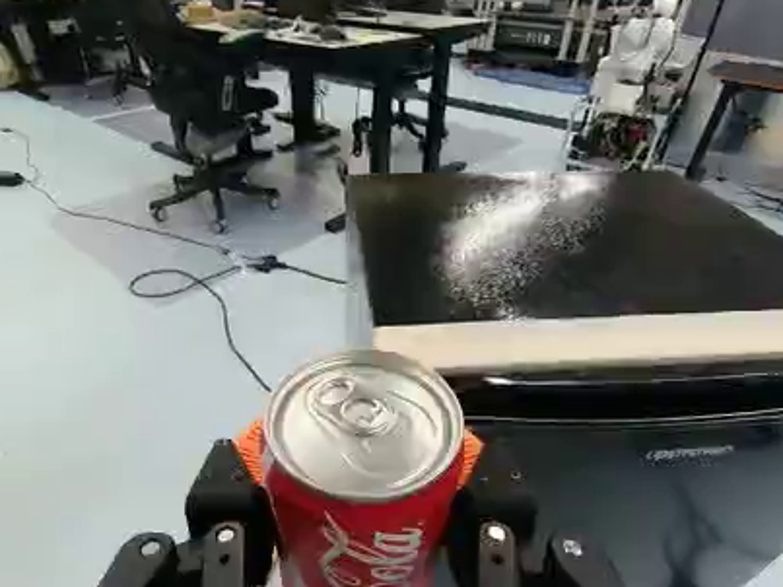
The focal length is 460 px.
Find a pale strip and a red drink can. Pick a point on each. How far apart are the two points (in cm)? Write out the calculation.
Pale strip: at (642, 343), depth: about 36.1 cm
Red drink can: at (364, 533), depth: about 12.6 cm
Gap across the image: about 22.8 cm
Depth gap = 36.1 - 12.6 = 23.5 cm
Total distance = sqrt(gap across the image^2 + depth gap^2) = sqrt(22.8^2 + 23.5^2) = 32.7 cm
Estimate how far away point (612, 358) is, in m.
0.348
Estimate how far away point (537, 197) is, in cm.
58.8
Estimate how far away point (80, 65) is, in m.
4.553
